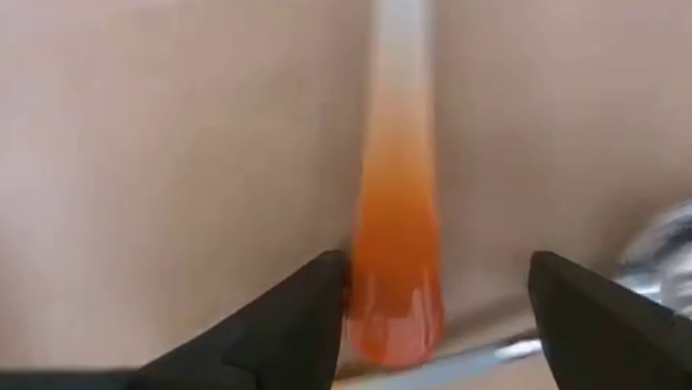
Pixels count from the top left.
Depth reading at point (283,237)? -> 0.106 m.
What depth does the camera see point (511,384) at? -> 0.112 m.
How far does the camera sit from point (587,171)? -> 0.099 m.
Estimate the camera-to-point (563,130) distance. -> 0.097 m.
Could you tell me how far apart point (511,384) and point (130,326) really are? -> 0.090 m.
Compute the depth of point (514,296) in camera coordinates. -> 0.106 m.
